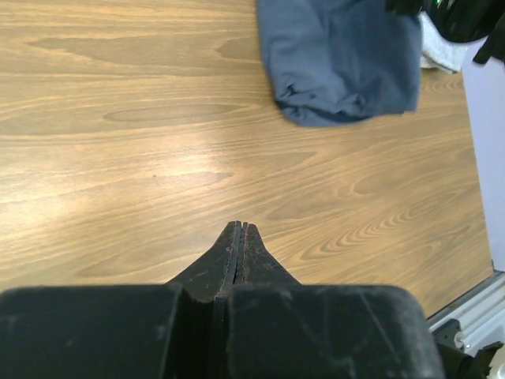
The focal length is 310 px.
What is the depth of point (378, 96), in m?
0.404
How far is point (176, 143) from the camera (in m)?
0.345
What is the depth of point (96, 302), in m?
0.033
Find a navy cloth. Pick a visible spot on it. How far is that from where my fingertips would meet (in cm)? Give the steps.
Where the fingertips would meet: at (242, 227), depth ≈ 14.9 cm
Navy cloth: at (342, 58), depth ≈ 42.2 cm
Ahead = object depth − fingertip depth = 42.2 − 14.9 = 27.3 cm
Right of the fingertips ≈ 12.7 cm
Down from the fingertips ≈ -20.2 cm
Total distance = √(ahead² + right² + down²) = √(27.3² + 12.7² + (-20.2)²) = 36.3 cm
